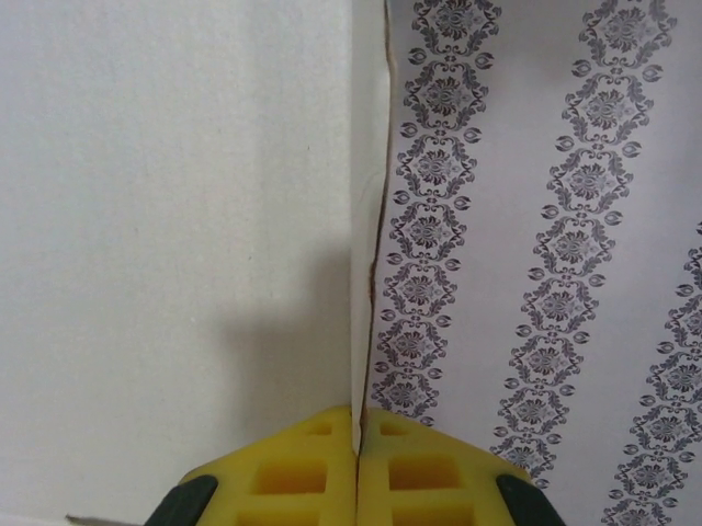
Prompt: Tell me the distance from the viewpoint to the spot at (632, 169). Roughly is fine. Say it as you would aloud.
Response: thirty-seven centimetres

Prompt: Tell me the distance from the viewpoint to the spot at (427, 197). Roughly is fine. Say it as you would aloud.
Response: thirty-nine centimetres

Prompt: Tell me the distance from the viewpoint to the spot at (565, 490). Roughly is fine. Say it as you would aloud.
Response: forty-seven centimetres

Prompt: Tell me the distance from the viewpoint to the spot at (603, 464). Roughly is fine. Say it as you would aloud.
Response: forty-six centimetres

Prompt: Tell me the distance from the viewpoint to the spot at (633, 281). Roughly is fine. Say it as you would aloud.
Response: forty centimetres

